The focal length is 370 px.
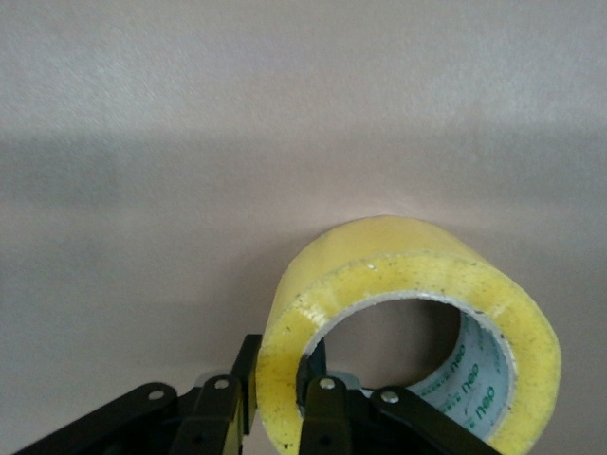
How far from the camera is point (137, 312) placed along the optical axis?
182mm

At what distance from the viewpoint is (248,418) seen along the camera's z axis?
0.129 meters

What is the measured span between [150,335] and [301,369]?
9.7cm

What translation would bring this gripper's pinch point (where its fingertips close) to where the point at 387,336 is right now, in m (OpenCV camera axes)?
(0.050, -0.011, 0.016)

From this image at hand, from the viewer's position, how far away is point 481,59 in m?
0.146

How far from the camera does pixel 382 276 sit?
0.379ft

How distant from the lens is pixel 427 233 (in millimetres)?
143

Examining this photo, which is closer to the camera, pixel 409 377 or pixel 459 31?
pixel 459 31

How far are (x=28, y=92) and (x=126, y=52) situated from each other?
0.047 metres

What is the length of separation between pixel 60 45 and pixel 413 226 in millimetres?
164

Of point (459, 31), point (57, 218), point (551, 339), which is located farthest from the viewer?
point (57, 218)

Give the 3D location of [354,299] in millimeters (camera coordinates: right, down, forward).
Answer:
(15, 22, 119)

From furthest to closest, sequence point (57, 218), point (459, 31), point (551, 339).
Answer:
point (57, 218), point (459, 31), point (551, 339)

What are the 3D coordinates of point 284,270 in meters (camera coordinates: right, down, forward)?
(-0.011, 0.018, 0.173)

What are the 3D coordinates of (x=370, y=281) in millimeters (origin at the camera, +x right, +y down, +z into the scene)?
(20, 16, 116)

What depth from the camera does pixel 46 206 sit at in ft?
0.554

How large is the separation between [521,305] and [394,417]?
54mm

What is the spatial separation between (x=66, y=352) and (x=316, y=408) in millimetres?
153

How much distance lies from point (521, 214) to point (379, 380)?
10.5cm

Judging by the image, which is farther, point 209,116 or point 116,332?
point 116,332

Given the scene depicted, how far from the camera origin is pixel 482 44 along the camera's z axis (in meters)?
0.145

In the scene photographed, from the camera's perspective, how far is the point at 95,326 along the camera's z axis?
0.606 feet

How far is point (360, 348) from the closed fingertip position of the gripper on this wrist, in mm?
42

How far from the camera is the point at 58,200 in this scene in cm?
16.8

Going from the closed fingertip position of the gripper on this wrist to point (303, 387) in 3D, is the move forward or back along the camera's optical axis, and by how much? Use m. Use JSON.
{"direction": "back", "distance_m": 0.037}

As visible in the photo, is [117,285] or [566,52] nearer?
[566,52]

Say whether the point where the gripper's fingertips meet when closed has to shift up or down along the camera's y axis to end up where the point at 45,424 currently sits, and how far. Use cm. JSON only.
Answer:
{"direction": "down", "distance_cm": 4.4}
